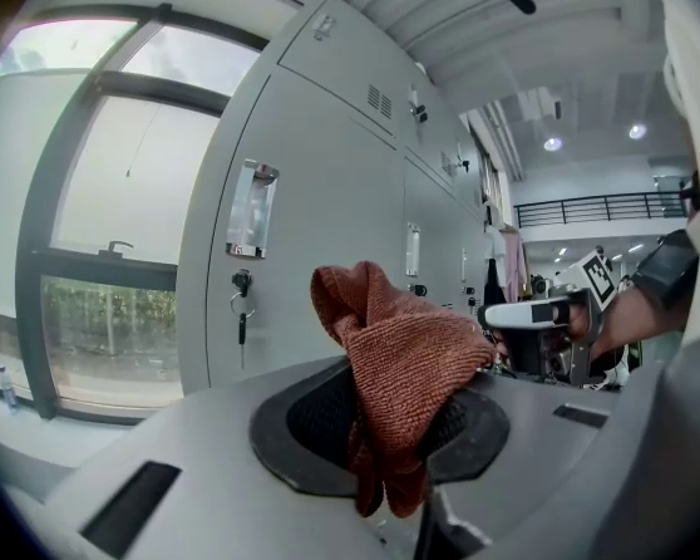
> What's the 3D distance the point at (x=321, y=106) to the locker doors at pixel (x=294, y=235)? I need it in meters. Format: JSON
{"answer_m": 0.206}
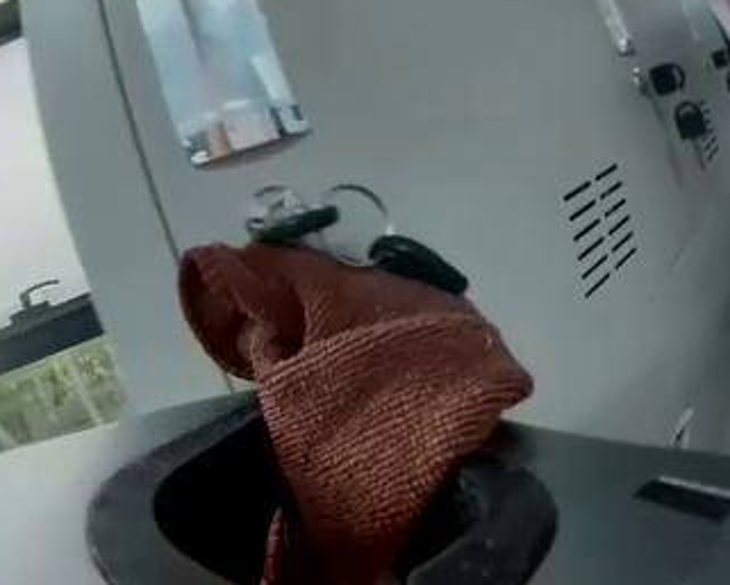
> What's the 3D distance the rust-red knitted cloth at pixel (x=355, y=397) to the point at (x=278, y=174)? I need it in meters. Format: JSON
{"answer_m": 0.074}
